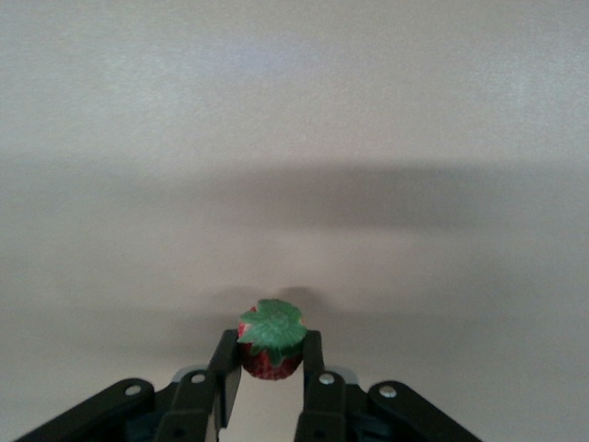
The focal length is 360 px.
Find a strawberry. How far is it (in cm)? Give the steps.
Position in the image: (271, 331)
Endpoints: (268, 379), (274, 299)
Size in pixels = √((274 − 268)² + (379 − 299)²) = 80 px
Real size ≈ 3.2 cm
Depth = focal length × real size / size in pixels = 360 × 3.2 / 80 = 14.4 cm
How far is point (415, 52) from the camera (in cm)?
15.3
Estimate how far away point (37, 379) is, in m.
0.196
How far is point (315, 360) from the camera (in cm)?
13.2
